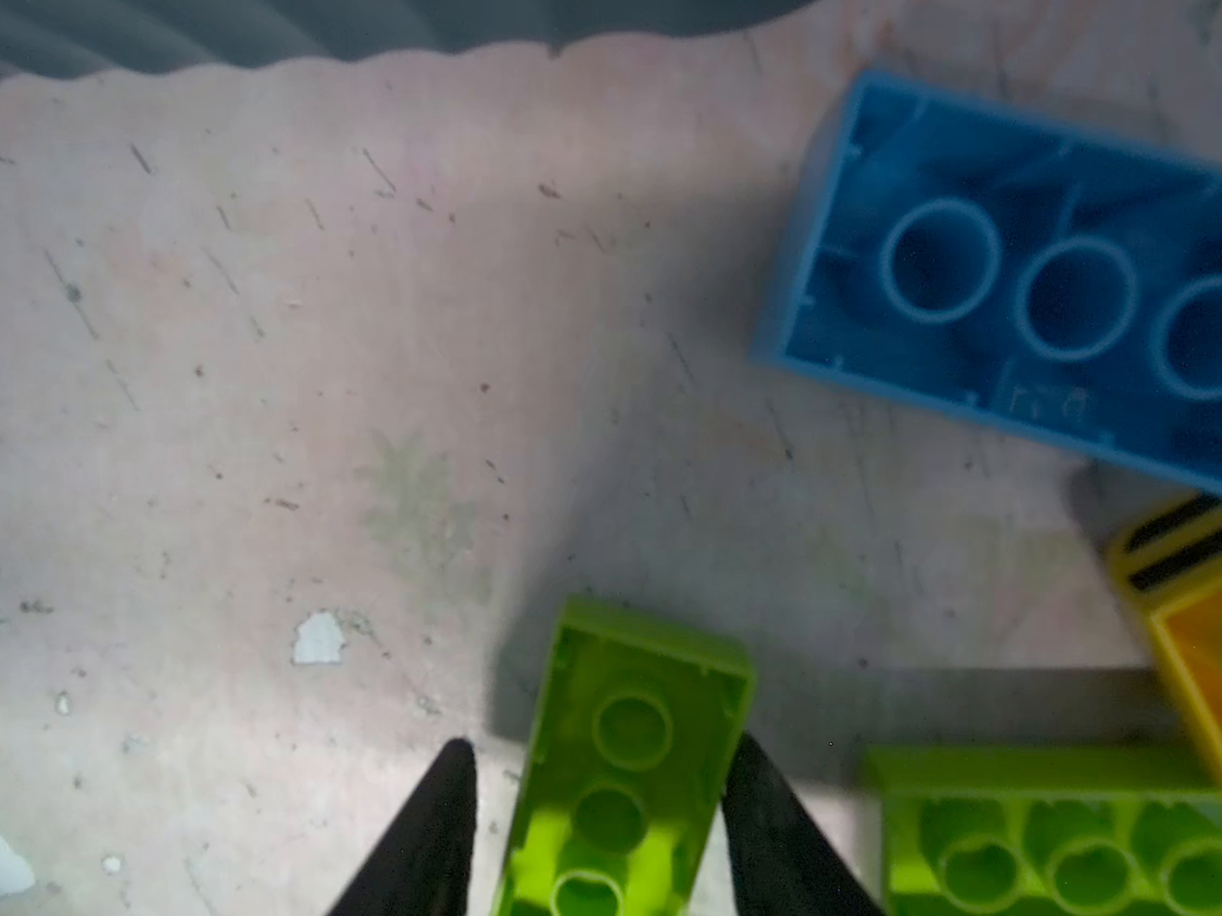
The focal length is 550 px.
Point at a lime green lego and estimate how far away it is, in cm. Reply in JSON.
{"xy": [646, 691], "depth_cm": 8.4}
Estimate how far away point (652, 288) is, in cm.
8.8
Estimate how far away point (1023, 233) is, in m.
0.067
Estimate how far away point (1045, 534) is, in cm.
8.8
